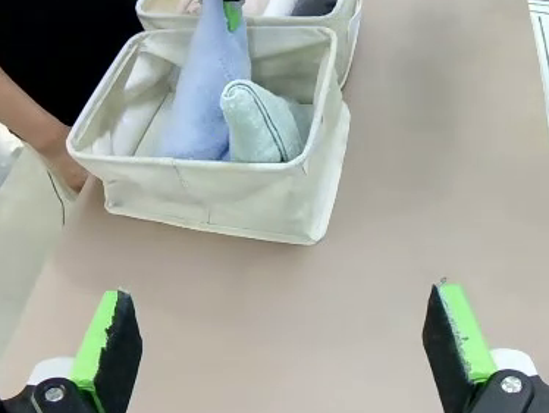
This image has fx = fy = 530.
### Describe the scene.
Two cream fabric bins sit on a beige surface, and the nearer one holds a blue cloth and a pale green rolled cloth. A gripper with green and black fingers reaches in at the bottom of the view, and a person's arm is visible at the left.

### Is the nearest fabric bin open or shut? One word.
Open

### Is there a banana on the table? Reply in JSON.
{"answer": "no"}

### How much distance lies between the worktop at (446, 168) and pixel (458, 100), point to point?
11.9 cm

### pixel (13, 165) or pixel (74, 149) nearer to camera
Pixel (74, 149)

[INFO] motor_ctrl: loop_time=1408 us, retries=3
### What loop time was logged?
The logged loop time was 1408 us.

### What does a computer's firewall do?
A firewall monitors network traffic and blocks connections that its rules don't allow.

### If I'm looking through this camera, how far away is the worktop at (446, 168)?
62.3 cm

